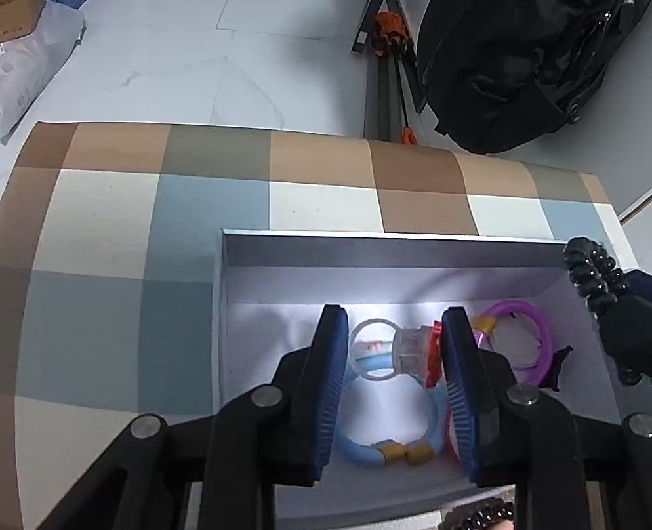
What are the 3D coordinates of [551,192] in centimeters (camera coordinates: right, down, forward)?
(16.9, -5.3, 26.7)

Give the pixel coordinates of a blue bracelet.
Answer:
(357, 450)

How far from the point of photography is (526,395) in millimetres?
73

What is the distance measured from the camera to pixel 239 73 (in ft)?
2.84

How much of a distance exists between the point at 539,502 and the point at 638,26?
0.50 metres

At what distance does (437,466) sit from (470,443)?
0.11m

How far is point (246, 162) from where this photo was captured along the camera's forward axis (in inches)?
8.83

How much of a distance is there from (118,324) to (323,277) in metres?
0.10

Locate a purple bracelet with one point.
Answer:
[534, 315]

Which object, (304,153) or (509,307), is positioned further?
(304,153)

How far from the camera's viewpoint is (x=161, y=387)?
0.525 feet

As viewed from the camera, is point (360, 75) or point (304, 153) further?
point (360, 75)

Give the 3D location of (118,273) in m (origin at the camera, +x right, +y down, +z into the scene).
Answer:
(-0.101, 0.006, 0.177)

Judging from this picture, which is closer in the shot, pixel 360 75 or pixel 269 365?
pixel 269 365

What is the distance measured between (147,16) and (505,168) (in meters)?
1.09

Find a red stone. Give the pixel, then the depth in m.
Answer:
[434, 355], 0.114 m

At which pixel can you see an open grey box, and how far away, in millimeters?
[393, 246], 150 millimeters

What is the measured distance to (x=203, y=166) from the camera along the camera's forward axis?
215 mm

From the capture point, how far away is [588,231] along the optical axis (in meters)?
0.26

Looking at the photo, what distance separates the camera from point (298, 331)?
0.603 feet

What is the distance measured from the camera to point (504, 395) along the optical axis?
75 millimetres
